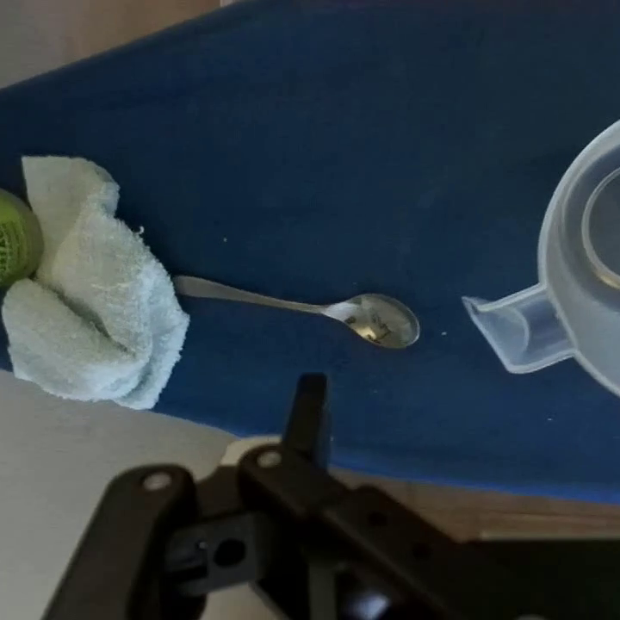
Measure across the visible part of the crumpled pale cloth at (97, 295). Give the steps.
True size ≈ 14.8 cm
Opposite edges: (83, 400), (114, 180)
Size in pixels = √((114 − 83)² + (400 − 180)²) = 222 px
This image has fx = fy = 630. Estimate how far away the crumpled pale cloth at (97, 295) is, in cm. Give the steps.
Distance = focal length × true size / size in pixels = 630 × 14.8 / 222 = 42.0 cm
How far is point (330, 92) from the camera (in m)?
0.367
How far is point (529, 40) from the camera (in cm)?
33.7
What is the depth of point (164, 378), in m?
0.445
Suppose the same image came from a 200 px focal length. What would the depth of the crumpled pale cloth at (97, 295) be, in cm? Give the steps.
Distance = focal length × true size / size in pixels = 200 × 14.8 / 222 = 13.3 cm
